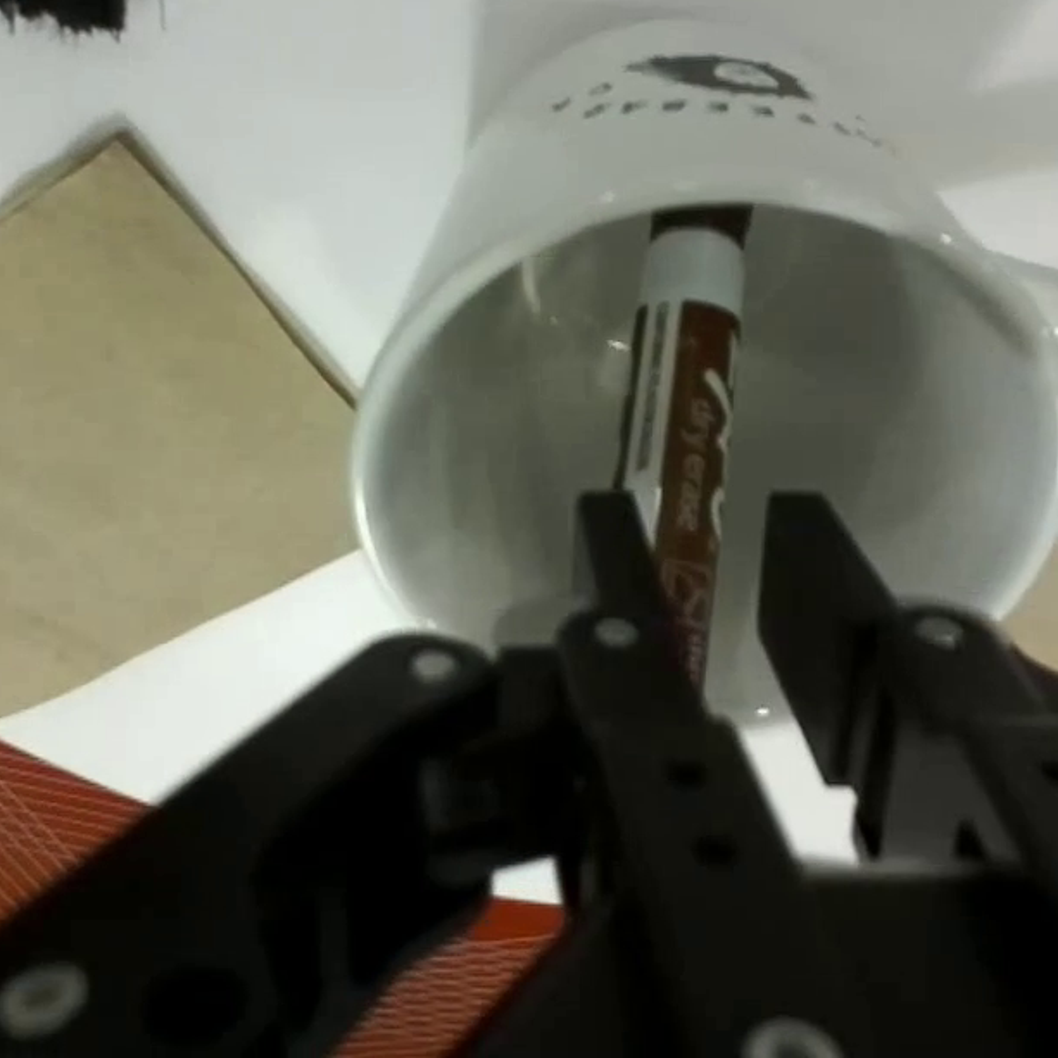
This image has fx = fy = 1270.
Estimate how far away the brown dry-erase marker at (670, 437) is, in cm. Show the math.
True size ≈ 1.6 cm
Endpoints: (622, 433), (729, 442)
Size in pixels = √((729 - 622)² + (442 - 433)²) = 107 px
Distance from the camera = focal length · true size / size in pixels = 1270 · 1.6 / 107 = 19.0 cm
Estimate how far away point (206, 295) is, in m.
0.255
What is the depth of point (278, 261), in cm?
25.2
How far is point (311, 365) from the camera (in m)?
0.264
